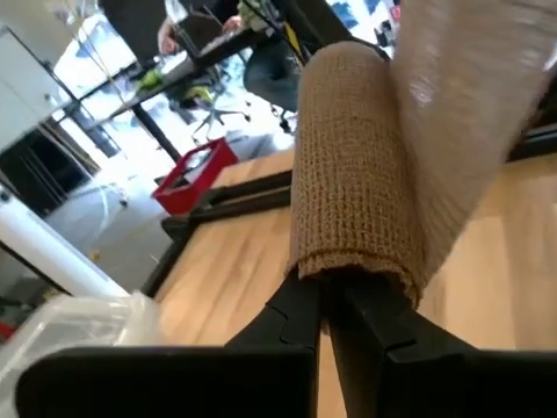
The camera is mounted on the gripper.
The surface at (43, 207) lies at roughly 13 feet from the camera.
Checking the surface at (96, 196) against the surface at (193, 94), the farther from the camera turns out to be the surface at (96, 196).
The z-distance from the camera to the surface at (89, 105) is 13 feet.
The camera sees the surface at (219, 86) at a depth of 10 feet.
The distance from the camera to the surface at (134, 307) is 1 foot.
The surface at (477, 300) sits 1 foot from the camera.
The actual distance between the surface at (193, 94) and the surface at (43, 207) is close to 7 feet.
